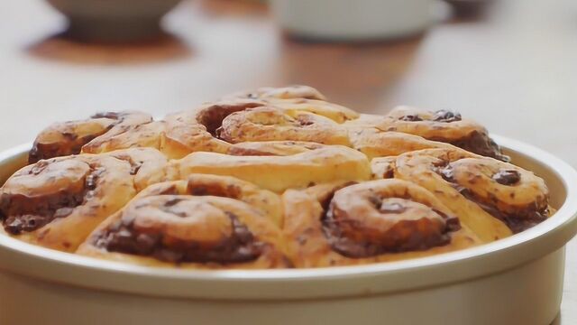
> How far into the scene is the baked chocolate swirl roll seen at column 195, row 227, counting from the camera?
569mm
